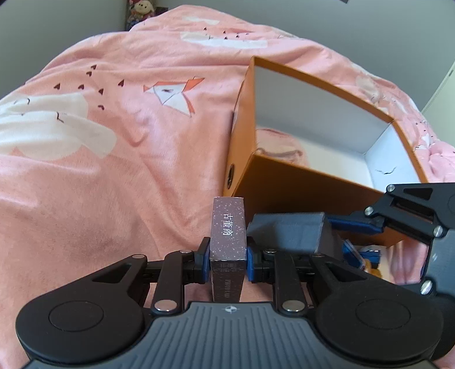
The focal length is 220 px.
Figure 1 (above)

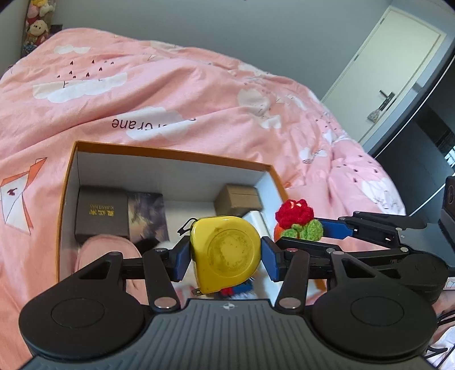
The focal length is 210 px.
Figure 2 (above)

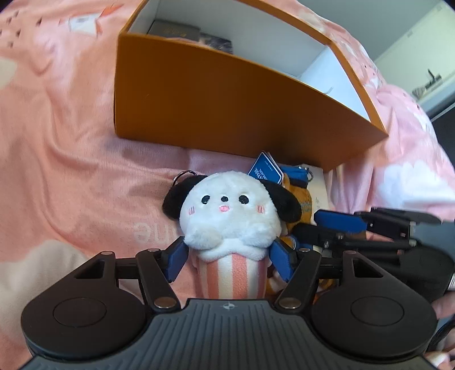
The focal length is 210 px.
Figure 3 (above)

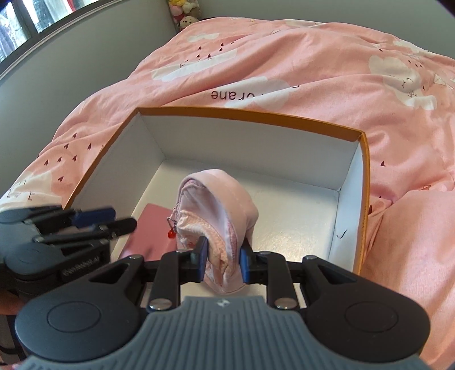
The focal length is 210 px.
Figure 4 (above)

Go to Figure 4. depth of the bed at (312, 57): 13 in.
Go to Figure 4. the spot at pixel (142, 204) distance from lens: 13 in.
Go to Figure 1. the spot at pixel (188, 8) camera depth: 28 in.
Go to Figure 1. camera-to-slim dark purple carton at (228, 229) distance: 5 in.
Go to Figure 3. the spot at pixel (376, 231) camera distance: 7 in.
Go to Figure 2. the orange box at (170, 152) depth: 10 in.
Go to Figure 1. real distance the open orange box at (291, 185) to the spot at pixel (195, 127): 7 in.
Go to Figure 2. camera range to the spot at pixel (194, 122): 16 in.
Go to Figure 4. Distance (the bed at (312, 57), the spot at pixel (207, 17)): 75 in.
